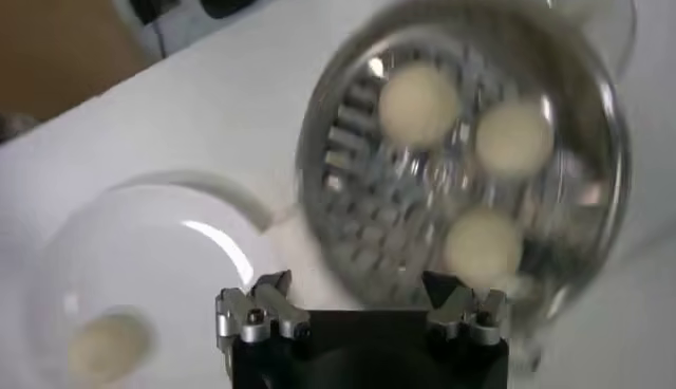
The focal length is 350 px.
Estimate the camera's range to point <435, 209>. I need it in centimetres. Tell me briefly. Point <435, 209> has a depth from the camera of 34.8 cm.
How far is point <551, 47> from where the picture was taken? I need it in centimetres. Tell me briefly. Point <551, 47> sits 30.0 cm from the camera.
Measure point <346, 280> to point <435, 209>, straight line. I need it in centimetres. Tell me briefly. Between point <346, 280> and point <435, 209>, the distance is 11.3 cm.
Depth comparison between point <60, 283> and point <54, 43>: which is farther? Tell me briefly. Between point <60, 283> and point <54, 43>, the one lying at greater depth is point <54, 43>.
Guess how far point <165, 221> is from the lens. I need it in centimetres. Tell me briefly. Point <165, 221> has a depth from the camera of 44.0 cm.
